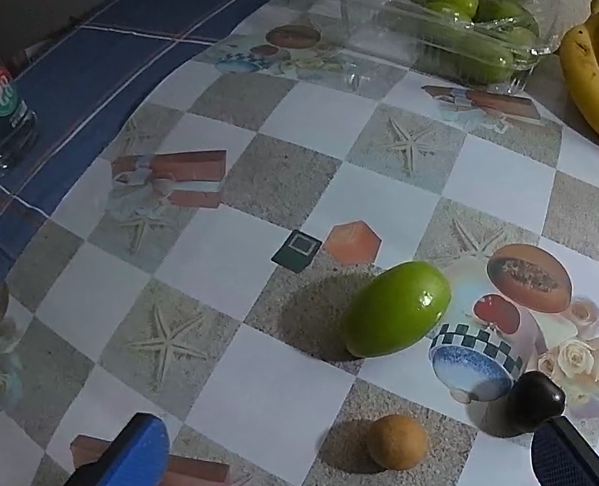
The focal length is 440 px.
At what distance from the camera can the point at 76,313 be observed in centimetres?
24.8

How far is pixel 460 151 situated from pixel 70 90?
0.381m

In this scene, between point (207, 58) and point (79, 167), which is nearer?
point (79, 167)

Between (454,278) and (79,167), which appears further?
(79,167)

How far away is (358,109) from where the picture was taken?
0.311 meters

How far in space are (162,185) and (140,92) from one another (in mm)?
132

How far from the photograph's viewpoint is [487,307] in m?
0.221

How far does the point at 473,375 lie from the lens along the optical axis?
202 millimetres

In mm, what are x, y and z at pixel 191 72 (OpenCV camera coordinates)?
(-97, -151, 359)

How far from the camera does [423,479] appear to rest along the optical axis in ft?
0.582

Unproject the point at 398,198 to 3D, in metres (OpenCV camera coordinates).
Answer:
(0.060, -0.028, 0.266)

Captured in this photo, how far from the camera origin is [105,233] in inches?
10.99

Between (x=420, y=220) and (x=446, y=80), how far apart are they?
5.96 inches

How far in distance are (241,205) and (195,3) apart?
0.340 meters

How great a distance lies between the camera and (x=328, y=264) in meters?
0.247

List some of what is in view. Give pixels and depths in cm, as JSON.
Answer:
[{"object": "green mango", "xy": [396, 309], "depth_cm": 19.3}, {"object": "dark plum", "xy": [535, 398], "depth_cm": 17.2}, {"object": "small tan round fruit", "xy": [396, 441], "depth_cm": 16.9}]

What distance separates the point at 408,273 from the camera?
200 mm

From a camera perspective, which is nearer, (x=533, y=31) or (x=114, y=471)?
(x=114, y=471)
